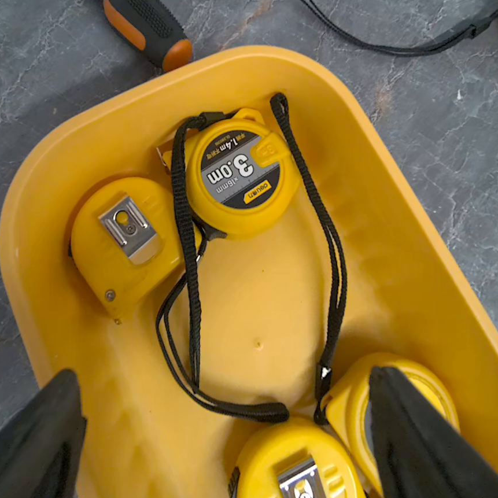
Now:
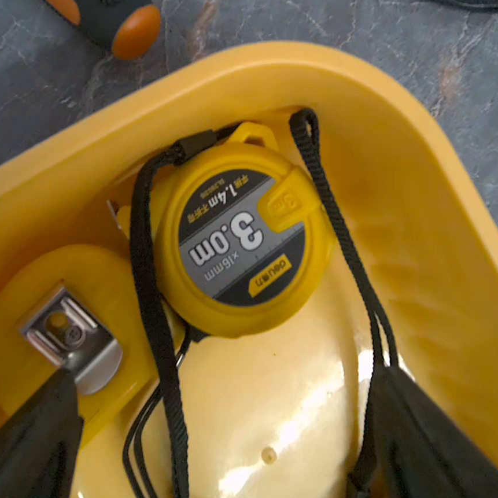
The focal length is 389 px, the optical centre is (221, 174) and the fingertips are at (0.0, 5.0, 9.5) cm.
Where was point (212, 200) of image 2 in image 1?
[222, 147]
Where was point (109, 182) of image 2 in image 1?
[159, 138]
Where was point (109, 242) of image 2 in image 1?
[155, 179]
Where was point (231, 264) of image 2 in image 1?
[233, 183]
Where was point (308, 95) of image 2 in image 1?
[280, 84]
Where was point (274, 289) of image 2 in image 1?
[260, 200]
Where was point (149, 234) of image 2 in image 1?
[183, 161]
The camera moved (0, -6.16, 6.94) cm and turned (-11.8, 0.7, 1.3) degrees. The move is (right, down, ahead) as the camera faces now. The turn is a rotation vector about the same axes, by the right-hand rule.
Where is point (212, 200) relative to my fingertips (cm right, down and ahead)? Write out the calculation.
Same point in image 1: (222, 147)
Lens distortion: small
With the camera's turn undone = (222, 147) rotated by (11.8, -0.7, -1.3) degrees = (216, 64)
Shift in y = 64 - 200 = -136 px
Pixels from centre = 64 - 174 = -110 px
Depth = (focal length × move down - pixels from centre × move ahead) / shift = (389 × (-6.16) - (-110) × 6.94) / (-136) = (-2396.24 - (-763.4)) / (-136) = -1632.84 / (-136) = 12.0 cm
Right of the camera = (x - centre x) × depth / focal length = (212 - 221) × 12.0 / 389 = -0.3 cm
Down from the camera = (y - centre y) × depth / focal length = (200 - 174) × 12.0 / 389 = 0.8 cm
From the fingertips = (right, down, depth) - fingertips = (-0.3, 0.8, 12.0) - (0.0, 5.0, 9.5) = (-0.3, -4.2, 2.5) cm
Between the fingers? no
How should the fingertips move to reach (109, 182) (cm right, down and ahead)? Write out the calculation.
Same point in image 1: (159, 138)
Lens distortion: small
With the camera's turn undone = (159, 138) rotated by (11.8, -0.7, -1.3) degrees = (150, 56)
Shift in y = 56 - 182 = -126 px
Pixels from centre = 56 - 174 = -118 px
Depth = (focal length × move down - pixels from centre × move ahead) / shift = (389 × (-6.16) - (-118) × 6.94) / (-126) = (-2396.24 - (-818.92)) / (-126) = -1577.32 / (-126) = 12.5 cm
Right of the camera = (x - centre x) × depth / focal length = (109 - 221) × 12.5 / 389 = -3.6 cm
Down from the camera = (y - centre y) × depth / focal length = (182 - 174) × 12.5 / 389 = 0.3 cm
From the fingertips = (right, down, depth) - fingertips = (-3.6, 0.3, 12.5) - (0.0, 5.0, 9.5) = (-3.6, -4.7, 3.0) cm
Between the fingers? no
